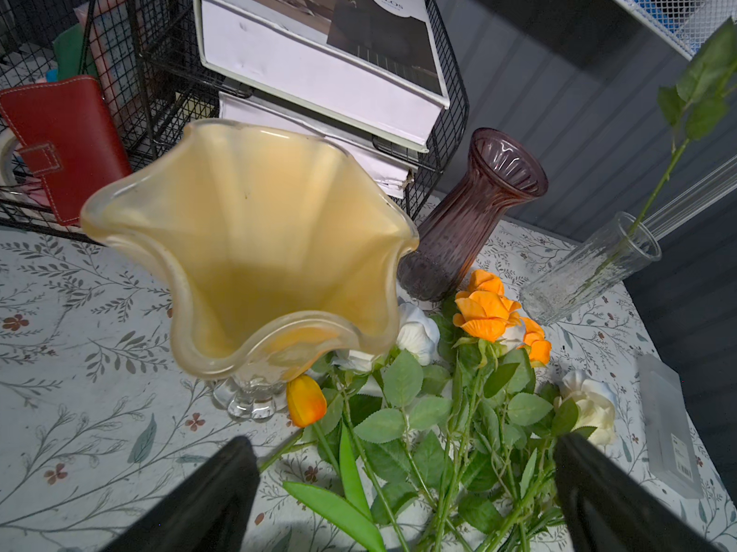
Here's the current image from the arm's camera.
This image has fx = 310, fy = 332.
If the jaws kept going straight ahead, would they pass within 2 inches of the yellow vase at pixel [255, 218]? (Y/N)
N
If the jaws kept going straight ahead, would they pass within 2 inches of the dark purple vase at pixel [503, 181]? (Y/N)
N
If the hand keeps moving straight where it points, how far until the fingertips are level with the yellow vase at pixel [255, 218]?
around 5.5 inches
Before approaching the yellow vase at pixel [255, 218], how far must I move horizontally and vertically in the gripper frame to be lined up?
left: 3.9 inches and up: 0.9 inches
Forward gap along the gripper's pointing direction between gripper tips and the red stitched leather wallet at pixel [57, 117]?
around 8.8 inches
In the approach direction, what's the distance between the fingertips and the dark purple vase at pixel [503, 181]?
around 9.6 inches
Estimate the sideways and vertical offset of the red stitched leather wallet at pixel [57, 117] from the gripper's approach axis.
left: 11.3 inches and up: 3.1 inches
